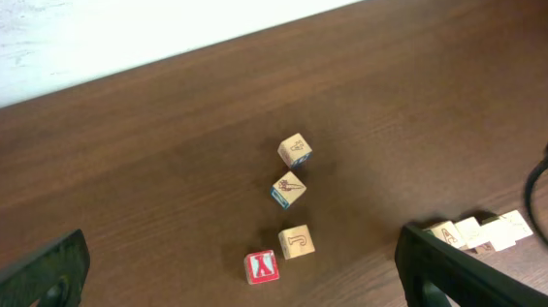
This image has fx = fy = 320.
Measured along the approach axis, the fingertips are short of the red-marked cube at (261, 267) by 16.9cm.
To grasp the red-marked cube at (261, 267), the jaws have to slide right.
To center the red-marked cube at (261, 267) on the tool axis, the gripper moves 1.9cm to the right and 20.7cm down.
